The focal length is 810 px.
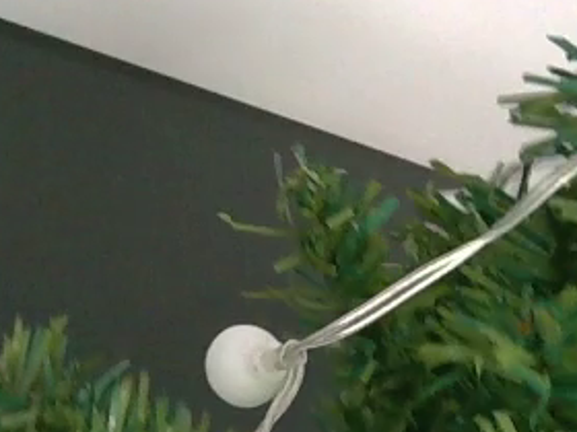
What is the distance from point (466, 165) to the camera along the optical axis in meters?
0.807

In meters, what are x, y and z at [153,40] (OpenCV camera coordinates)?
(-0.095, -0.123, 0.567)

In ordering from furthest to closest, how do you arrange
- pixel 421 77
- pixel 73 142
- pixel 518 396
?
pixel 421 77 > pixel 73 142 > pixel 518 396

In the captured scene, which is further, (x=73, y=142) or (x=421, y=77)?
(x=421, y=77)

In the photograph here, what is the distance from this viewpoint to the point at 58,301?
15.82 inches

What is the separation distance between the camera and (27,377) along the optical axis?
0.595 feet

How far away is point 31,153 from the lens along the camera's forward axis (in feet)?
1.459

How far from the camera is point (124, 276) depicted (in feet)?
1.449

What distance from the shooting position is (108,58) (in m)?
0.538

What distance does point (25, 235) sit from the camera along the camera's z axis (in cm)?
41.0

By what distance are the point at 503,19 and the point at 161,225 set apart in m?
0.318

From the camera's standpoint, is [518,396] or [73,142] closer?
[518,396]

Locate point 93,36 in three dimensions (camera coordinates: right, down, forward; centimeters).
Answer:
(-13.3, -12.3, 54.9)

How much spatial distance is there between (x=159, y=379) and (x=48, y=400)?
9.76 inches

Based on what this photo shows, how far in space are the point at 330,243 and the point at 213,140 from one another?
1.317ft

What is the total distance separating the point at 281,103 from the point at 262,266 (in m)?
0.180

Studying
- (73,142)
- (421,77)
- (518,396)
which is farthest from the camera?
(421,77)

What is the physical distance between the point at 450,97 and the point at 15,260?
16.93 inches

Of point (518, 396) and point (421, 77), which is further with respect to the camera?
point (421, 77)

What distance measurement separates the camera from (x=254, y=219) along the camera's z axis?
547 millimetres

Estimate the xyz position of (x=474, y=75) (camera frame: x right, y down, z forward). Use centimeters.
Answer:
(14.8, -11.3, 68.9)

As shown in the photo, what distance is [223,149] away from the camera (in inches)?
22.27

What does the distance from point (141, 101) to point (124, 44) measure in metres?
0.054
